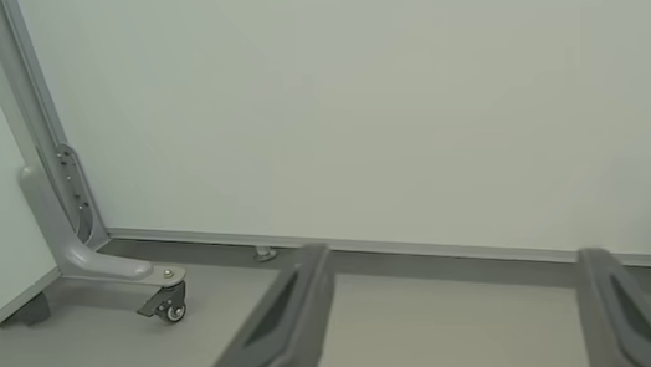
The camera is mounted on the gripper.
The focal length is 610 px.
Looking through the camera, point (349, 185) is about 937 millimeters away.
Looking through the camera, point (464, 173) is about 858 millimeters away.
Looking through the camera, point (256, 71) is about 907 millimeters away.
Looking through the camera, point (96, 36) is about 979 millimeters away.
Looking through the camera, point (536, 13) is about 732 millimeters away.
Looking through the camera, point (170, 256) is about 1171 millimeters away.
